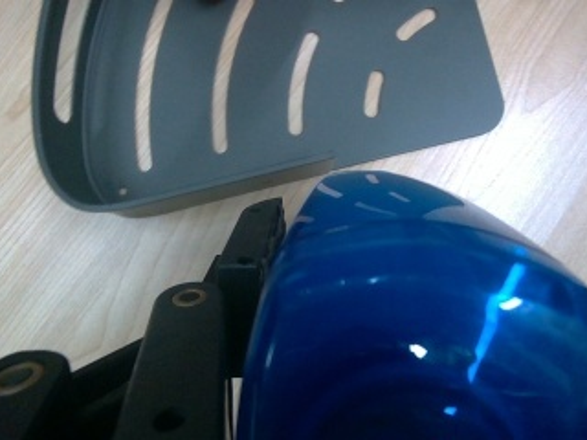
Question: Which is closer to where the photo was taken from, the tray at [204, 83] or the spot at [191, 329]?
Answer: The spot at [191, 329]

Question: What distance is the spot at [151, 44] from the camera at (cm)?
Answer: 21.5 cm

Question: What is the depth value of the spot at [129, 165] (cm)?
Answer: 21.3 cm

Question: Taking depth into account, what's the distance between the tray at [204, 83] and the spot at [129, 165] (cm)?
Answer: 5.9 cm

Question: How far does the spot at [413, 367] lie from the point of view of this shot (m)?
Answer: 0.060 m

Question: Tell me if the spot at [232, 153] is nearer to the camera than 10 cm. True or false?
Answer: False

